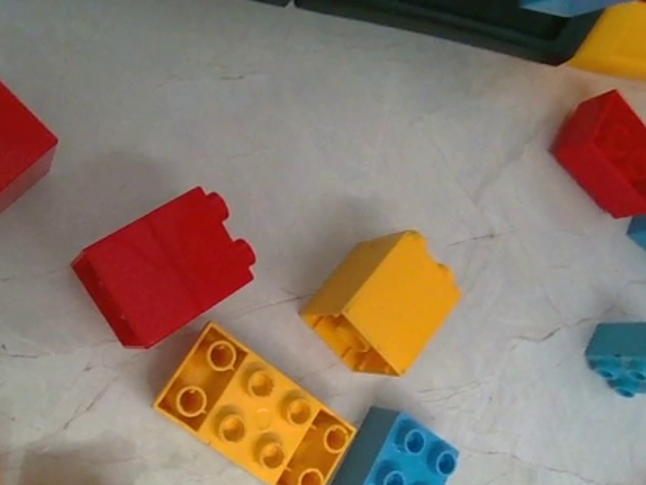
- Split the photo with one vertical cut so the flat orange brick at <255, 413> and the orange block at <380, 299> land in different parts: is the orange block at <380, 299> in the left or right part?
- Right.
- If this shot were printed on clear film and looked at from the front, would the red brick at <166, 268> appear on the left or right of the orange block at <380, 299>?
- Left.
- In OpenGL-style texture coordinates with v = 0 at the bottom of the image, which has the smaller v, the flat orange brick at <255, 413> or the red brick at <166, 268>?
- The flat orange brick.
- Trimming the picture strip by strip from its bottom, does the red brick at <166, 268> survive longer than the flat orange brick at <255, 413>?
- Yes.
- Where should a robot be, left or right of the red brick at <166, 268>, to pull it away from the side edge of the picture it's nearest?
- Right.
